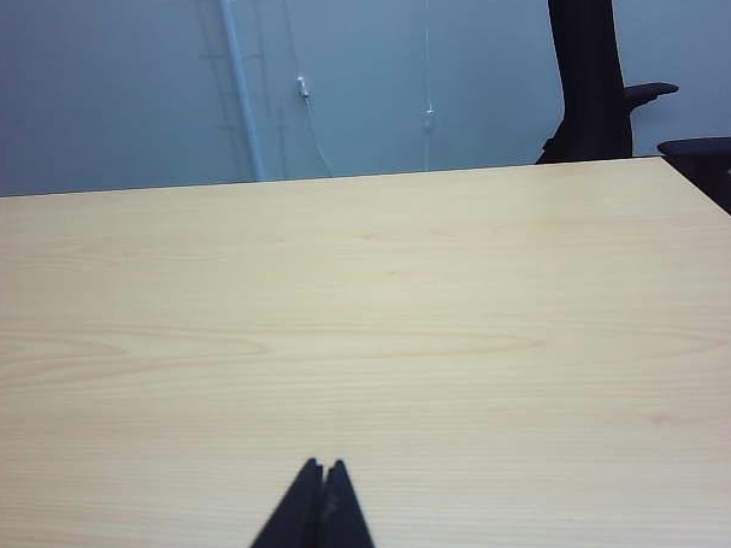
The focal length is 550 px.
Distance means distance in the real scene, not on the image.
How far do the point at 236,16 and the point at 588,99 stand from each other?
1.192 m

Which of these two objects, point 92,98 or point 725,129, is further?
point 92,98

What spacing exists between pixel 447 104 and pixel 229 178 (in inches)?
33.44

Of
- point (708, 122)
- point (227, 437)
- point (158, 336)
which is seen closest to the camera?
point (227, 437)

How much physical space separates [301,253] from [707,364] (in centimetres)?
35.3

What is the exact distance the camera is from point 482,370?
361 mm

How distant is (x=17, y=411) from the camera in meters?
0.373

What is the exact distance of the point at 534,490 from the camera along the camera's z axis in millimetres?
276

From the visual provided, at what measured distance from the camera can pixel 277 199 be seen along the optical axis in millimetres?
690

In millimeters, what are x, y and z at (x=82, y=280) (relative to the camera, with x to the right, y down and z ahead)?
(-273, 6, 539)

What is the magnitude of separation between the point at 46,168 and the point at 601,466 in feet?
7.529

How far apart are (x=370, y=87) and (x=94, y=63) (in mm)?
947

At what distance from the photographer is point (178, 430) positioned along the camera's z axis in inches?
13.40

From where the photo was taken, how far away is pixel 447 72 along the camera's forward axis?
5.976 feet

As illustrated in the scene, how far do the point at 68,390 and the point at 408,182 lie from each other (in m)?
0.453

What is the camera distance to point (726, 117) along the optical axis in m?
1.758

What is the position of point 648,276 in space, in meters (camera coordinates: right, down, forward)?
(0.231, 0.002, 0.443)

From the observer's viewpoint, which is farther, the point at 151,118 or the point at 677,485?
the point at 151,118

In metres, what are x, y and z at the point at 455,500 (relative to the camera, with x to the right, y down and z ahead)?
(0.045, 0.114, 0.276)

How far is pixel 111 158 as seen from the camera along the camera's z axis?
6.773 feet

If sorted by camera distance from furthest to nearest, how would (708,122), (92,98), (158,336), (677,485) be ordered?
(92,98) → (708,122) → (158,336) → (677,485)

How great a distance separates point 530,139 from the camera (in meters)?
1.895

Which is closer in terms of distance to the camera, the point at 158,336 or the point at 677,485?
the point at 677,485
